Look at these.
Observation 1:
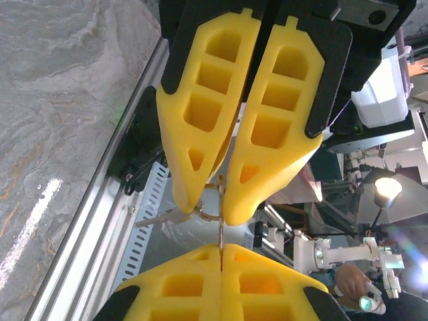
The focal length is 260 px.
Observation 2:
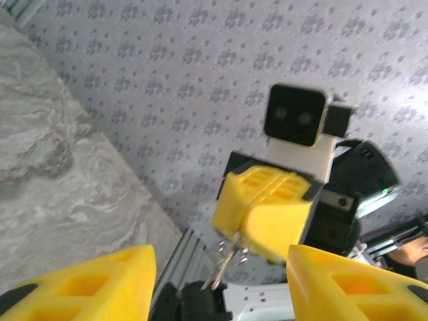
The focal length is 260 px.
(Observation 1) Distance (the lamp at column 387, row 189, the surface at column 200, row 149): 157.0 cm
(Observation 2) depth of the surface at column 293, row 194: 14.4 cm
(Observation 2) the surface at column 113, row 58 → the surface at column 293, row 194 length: 67.9 cm
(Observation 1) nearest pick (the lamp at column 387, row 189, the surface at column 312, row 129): The surface at column 312, row 129
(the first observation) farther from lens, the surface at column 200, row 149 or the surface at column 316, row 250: The surface at column 316, row 250
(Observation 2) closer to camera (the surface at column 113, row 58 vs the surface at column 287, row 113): The surface at column 287, row 113
